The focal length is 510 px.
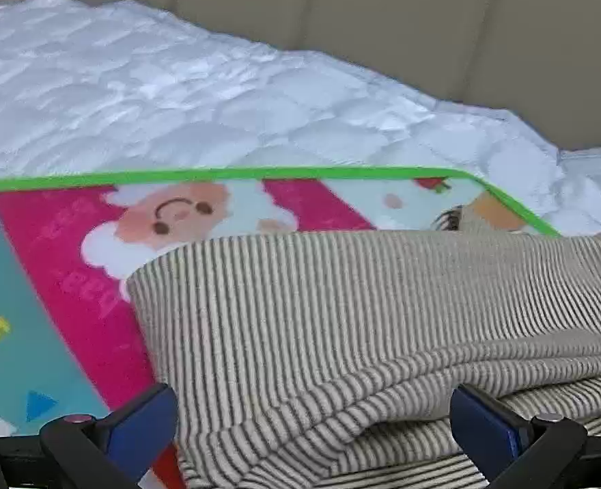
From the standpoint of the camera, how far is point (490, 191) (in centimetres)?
35.5

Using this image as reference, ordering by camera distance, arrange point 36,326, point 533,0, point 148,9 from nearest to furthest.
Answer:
point 36,326 → point 533,0 → point 148,9

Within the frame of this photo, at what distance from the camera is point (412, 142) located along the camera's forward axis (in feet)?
1.355

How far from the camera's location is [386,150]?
397 mm

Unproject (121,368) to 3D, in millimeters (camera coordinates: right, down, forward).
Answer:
(-81, 55, 214)

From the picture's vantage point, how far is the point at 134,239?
27.9 cm

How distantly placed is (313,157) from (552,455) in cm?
31.5

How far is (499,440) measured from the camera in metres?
0.101

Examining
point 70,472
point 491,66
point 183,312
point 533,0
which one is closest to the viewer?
point 70,472

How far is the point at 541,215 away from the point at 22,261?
36.2 centimetres

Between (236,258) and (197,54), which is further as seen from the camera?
(197,54)

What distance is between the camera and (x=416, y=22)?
482mm

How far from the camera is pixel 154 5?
23.82 inches

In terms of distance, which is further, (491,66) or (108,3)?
(108,3)

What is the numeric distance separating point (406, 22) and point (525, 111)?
0.153 meters

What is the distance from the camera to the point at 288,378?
163 millimetres

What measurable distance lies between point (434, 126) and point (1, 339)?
38.4 centimetres

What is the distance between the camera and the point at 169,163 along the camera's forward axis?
344 mm

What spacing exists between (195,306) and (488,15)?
433 mm

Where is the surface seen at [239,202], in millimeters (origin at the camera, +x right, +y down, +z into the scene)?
(-38, -26, 314)

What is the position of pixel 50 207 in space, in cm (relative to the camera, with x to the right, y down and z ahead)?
(-15.5, -2.4, 28.9)

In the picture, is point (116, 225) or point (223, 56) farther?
point (223, 56)

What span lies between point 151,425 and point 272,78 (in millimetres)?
418
